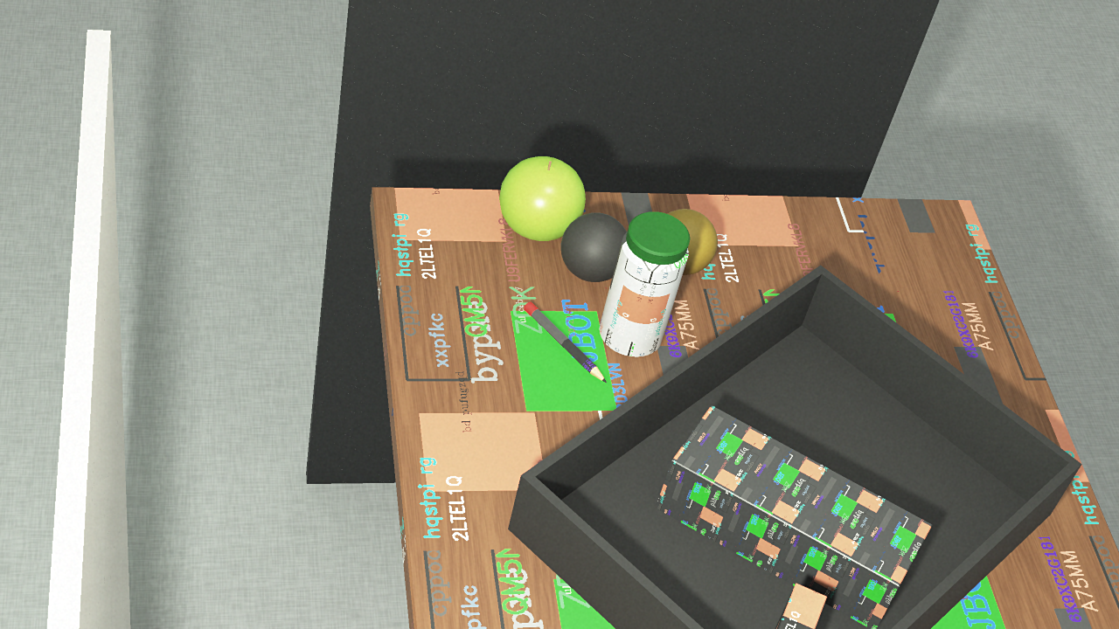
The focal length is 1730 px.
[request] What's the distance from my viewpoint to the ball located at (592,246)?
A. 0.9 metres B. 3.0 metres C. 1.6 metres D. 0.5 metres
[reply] C. 1.6 metres
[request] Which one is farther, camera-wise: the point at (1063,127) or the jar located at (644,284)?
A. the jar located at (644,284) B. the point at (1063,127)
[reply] B. the point at (1063,127)
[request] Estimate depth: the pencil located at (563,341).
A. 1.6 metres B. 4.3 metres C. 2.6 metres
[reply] A. 1.6 metres
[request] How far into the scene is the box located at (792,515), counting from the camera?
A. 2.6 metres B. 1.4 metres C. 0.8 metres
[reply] B. 1.4 metres
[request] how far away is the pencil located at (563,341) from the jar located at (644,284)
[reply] 0.1 metres
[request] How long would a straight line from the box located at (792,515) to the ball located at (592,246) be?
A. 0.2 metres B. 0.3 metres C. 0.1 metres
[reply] B. 0.3 metres
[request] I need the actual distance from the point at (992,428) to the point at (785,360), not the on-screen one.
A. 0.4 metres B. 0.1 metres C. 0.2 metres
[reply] C. 0.2 metres
